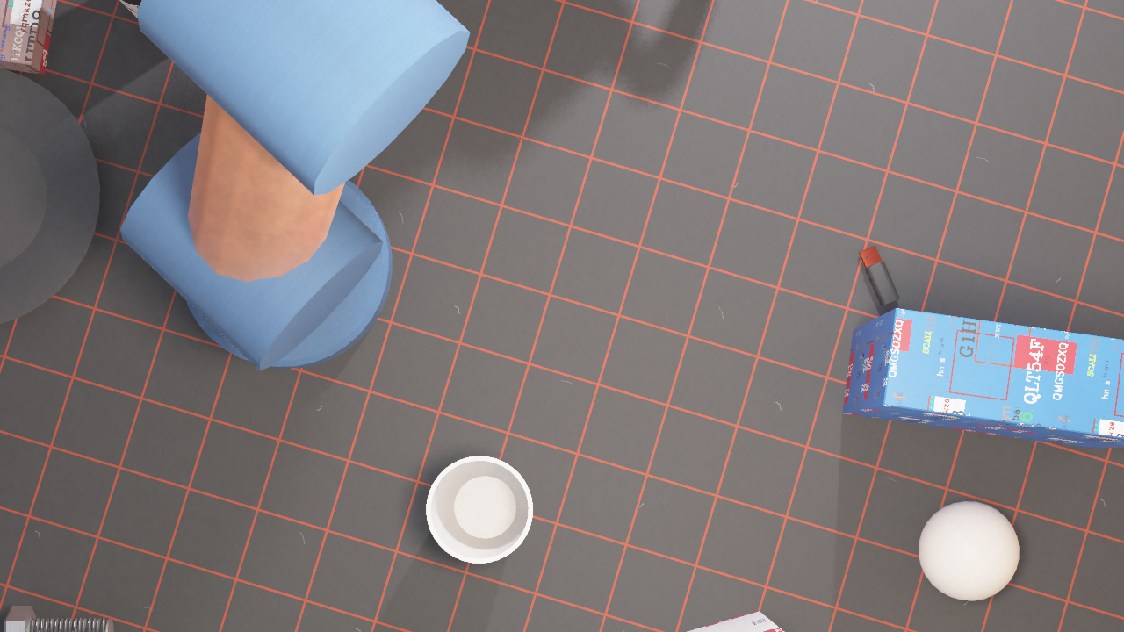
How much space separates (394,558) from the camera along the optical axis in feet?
4.738

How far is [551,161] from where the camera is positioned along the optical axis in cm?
146.3

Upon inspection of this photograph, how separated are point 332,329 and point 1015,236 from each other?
47.7cm

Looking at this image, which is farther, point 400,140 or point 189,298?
point 400,140

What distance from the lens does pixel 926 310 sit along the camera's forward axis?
145.3 cm

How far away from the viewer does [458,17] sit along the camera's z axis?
1471 mm

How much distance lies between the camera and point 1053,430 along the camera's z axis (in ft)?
4.160

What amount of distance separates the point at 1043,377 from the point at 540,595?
391mm

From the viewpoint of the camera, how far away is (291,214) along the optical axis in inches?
44.95

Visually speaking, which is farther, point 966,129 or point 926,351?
point 966,129

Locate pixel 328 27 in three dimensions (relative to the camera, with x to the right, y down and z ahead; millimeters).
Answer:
(-108, -133, 966)

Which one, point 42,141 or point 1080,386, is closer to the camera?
point 1080,386

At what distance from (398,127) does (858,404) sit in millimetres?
444

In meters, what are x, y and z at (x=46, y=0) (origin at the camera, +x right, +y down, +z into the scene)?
(-0.357, -0.219, 1.450)

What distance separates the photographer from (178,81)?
4.821 ft

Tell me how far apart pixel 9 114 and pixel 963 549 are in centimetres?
71.8

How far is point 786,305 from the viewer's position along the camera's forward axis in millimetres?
1454
